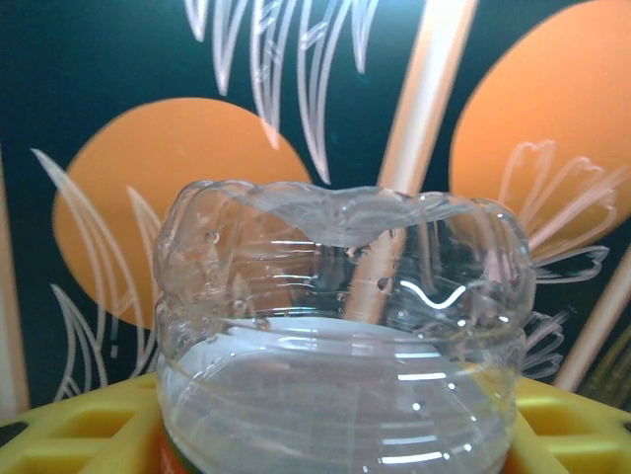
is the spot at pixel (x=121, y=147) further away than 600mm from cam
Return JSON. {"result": false}
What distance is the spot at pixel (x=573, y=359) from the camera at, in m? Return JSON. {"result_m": 0.546}
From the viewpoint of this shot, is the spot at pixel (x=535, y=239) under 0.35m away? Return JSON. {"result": false}
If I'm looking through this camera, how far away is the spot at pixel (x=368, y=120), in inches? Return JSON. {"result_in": 13.4}
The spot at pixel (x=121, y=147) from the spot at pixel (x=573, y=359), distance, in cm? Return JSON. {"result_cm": 62.1}
